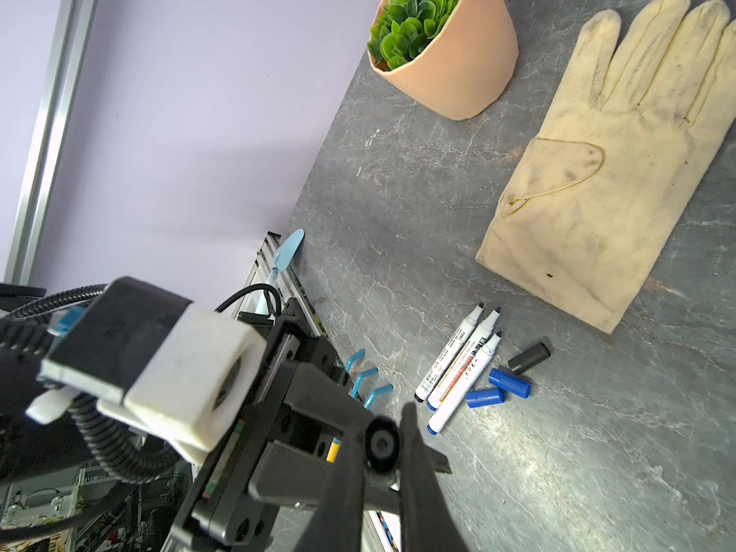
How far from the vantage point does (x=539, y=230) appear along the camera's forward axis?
28.3 cm

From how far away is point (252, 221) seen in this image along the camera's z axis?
718 millimetres

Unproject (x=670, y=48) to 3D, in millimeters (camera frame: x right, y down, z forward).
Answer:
(238, -167, 228)

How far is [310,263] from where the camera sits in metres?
0.587

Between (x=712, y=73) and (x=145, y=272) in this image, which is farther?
(x=145, y=272)

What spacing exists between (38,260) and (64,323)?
683 mm

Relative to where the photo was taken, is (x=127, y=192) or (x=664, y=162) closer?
(x=664, y=162)

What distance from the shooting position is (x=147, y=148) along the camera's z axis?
0.557 metres

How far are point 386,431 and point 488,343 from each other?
0.784ft

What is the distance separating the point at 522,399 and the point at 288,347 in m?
0.218

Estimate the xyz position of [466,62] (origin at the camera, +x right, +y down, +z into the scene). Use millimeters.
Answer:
(96, -194, 291)

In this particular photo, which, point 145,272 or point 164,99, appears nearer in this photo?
point 164,99

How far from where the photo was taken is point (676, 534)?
196 mm

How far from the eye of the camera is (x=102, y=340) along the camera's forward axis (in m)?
0.088

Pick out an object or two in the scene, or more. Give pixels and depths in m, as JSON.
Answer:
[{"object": "black cap", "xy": [528, 355], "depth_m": 0.266}]

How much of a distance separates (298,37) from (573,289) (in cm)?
59.6

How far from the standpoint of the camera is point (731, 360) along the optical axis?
18.9 cm

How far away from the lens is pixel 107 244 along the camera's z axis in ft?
2.021
